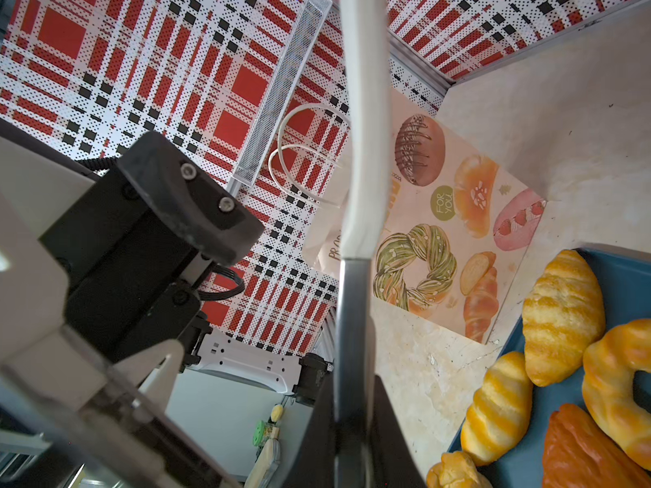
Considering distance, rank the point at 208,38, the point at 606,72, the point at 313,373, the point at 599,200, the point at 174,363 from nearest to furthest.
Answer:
the point at 174,363
the point at 599,200
the point at 606,72
the point at 313,373
the point at 208,38

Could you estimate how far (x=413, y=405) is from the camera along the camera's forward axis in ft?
1.462

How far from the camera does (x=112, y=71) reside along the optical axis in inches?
26.28

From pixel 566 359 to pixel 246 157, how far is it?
731mm

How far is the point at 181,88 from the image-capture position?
0.697 m

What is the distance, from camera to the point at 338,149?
799 millimetres

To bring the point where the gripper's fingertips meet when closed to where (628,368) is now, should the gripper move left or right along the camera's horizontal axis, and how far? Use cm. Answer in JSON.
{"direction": "right", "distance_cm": 24.8}

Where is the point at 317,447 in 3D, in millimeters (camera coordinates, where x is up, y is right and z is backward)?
(-44, -2, -65)

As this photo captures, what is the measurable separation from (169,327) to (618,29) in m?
0.628

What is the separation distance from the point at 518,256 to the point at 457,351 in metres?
0.159

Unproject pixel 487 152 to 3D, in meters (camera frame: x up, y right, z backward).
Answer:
(0.166, 0.314, -0.503)

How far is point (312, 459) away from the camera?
0.062m

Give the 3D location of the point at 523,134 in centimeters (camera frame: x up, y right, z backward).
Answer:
(17.5, 34.0, -43.9)

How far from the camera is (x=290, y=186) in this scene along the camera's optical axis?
31.63 inches

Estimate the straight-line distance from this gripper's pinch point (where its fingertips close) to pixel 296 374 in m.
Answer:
0.490

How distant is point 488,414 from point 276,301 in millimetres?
681

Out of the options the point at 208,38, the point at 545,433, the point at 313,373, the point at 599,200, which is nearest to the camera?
the point at 545,433

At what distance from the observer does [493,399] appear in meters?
0.293

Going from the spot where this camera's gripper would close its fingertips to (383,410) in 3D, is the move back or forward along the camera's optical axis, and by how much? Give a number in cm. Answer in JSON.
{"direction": "back", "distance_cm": 2.0}

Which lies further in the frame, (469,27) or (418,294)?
(469,27)

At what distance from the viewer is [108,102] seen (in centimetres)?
68.1

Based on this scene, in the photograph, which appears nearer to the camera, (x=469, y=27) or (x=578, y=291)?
(x=578, y=291)

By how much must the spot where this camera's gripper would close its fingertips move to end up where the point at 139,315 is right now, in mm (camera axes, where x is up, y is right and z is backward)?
(16, -97, -47)

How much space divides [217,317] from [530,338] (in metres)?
0.811

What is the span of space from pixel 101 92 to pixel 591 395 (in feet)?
3.240

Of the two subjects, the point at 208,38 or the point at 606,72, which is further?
the point at 208,38

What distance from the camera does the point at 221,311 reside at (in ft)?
2.836
